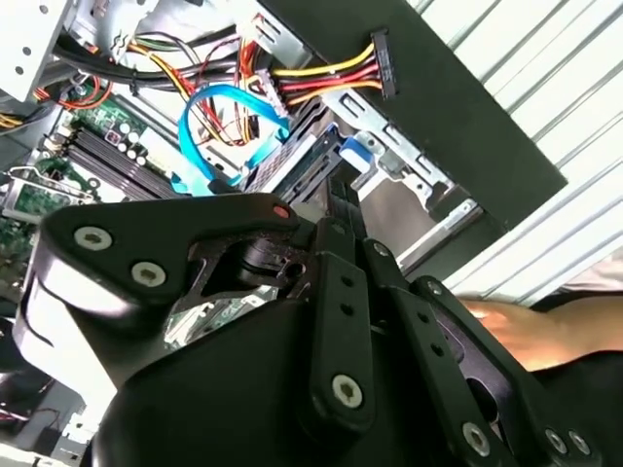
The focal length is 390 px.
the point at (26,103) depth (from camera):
324 mm.
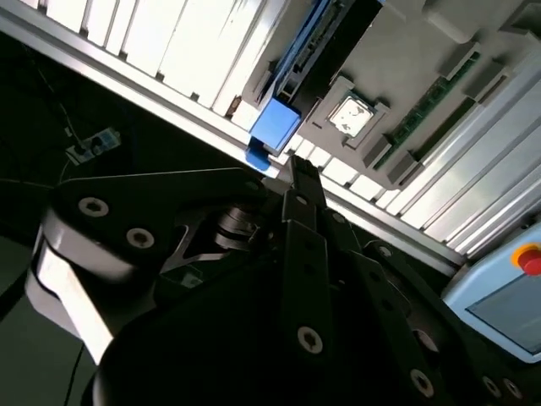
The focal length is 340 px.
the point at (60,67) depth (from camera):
1142 mm.
